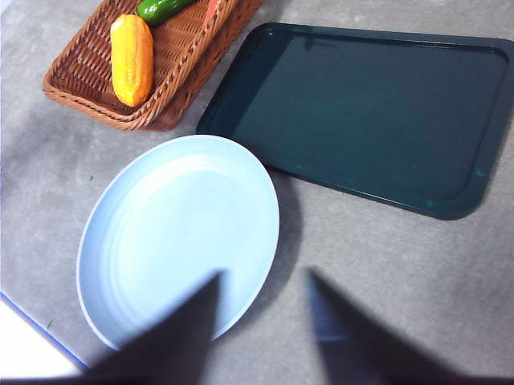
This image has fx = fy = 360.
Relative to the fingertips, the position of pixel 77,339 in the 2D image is lower.
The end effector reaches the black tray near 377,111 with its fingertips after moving 9.9 cm to the right, 2.3 cm up and 21.5 cm forward.
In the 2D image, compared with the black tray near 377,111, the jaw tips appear lower.
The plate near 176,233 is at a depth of 34.7 cm.
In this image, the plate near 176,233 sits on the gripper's left.
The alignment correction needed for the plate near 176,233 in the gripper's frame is 8.4 cm to the left and 9.1 cm down.
